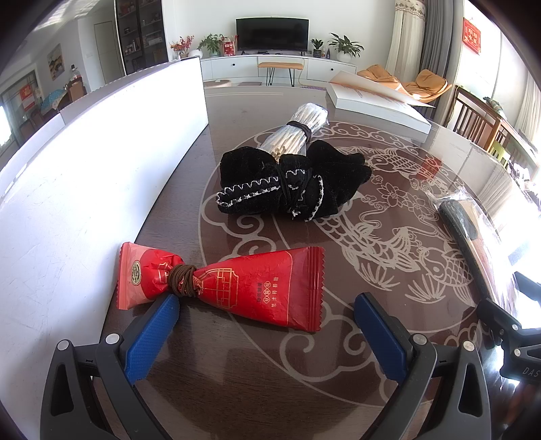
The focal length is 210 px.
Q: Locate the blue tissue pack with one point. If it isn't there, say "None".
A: None
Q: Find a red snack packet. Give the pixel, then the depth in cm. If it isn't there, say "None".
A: (236, 287), 9.6 centimeters
